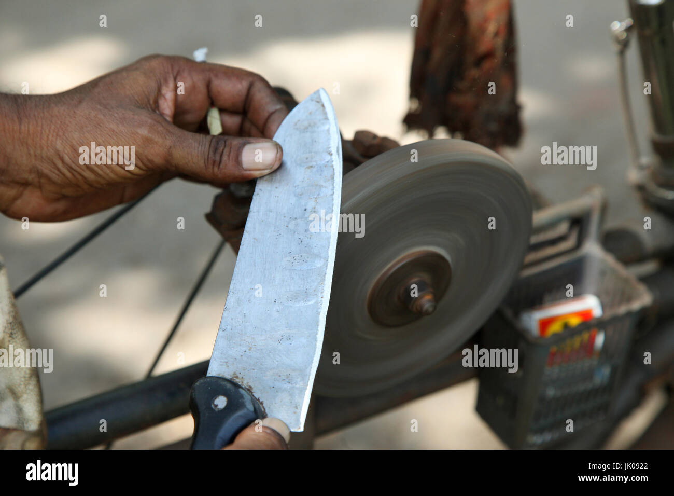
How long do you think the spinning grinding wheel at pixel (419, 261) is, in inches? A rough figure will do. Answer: The real-world length of the spinning grinding wheel at pixel (419, 261) comes to approximately 6 in.
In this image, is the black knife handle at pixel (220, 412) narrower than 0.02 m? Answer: No.
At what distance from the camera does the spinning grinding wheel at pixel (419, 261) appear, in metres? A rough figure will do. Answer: In camera coordinates, the spinning grinding wheel at pixel (419, 261) has a depth of 0.58 m.
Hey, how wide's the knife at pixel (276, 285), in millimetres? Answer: The knife at pixel (276, 285) is approximately 50 mm in width.
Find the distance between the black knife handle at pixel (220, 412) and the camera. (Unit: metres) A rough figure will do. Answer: The depth of the black knife handle at pixel (220, 412) is 0.48 m.
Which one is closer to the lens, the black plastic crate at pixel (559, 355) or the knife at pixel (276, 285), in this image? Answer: Of the black plastic crate at pixel (559, 355) and the knife at pixel (276, 285), the shallower in depth is the knife.
